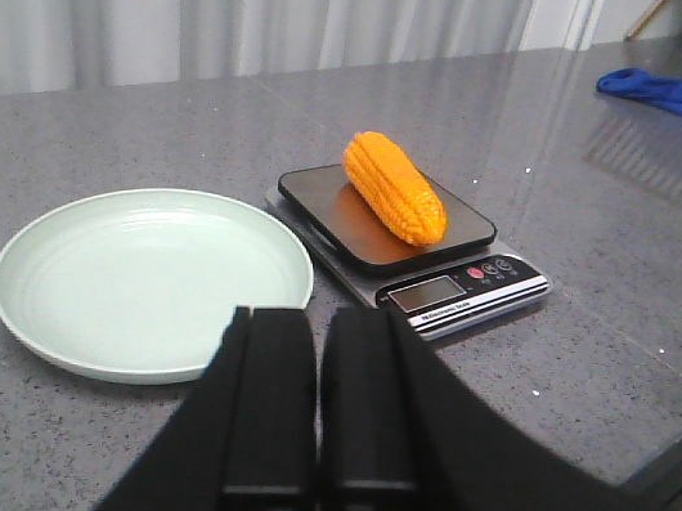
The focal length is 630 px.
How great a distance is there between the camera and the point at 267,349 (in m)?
0.101

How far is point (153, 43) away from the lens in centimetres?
71.4

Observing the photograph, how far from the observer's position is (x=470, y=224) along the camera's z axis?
49.3 centimetres

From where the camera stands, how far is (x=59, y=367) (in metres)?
0.339

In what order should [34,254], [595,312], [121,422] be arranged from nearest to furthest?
[121,422] < [34,254] < [595,312]

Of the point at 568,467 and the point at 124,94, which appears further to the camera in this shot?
the point at 124,94

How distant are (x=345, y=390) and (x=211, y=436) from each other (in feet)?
0.075

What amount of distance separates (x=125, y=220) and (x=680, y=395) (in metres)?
0.394

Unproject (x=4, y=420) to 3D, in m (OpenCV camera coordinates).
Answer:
(-0.171, 0.083, 0.326)

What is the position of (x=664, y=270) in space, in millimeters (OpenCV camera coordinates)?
(267, 12, 537)

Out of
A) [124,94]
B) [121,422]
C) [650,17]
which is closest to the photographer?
[121,422]

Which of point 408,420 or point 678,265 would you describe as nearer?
point 408,420

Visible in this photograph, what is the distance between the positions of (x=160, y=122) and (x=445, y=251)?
0.357 m

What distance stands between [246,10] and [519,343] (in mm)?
532

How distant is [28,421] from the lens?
0.328 m

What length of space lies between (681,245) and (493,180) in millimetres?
175

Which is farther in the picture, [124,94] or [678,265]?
[124,94]

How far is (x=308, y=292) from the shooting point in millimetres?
404

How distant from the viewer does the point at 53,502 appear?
294mm

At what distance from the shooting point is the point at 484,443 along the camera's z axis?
75 millimetres

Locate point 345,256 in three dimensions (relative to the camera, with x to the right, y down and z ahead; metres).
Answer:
(0.003, 0.001, 0.453)

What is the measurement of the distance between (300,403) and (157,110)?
65.2cm

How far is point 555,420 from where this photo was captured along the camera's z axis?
1.248 feet
